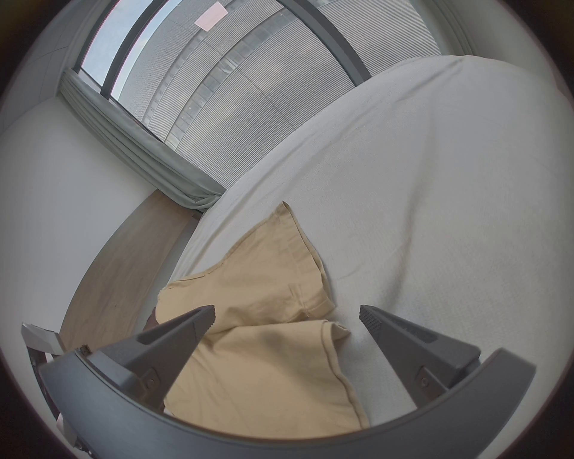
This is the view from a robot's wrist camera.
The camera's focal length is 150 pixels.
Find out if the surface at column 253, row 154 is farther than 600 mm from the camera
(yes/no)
yes
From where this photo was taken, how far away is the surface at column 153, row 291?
Roughly 725 mm from the viewpoint.
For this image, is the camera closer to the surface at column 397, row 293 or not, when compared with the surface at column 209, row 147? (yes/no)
yes
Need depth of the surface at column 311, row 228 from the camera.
Its depth is about 207 mm.
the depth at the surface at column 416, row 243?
About 103 mm from the camera.
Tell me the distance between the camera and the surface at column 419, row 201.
117 mm from the camera.
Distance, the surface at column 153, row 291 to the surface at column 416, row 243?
About 1168 mm, straight-line.
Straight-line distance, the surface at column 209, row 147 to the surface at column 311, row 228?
1171 mm
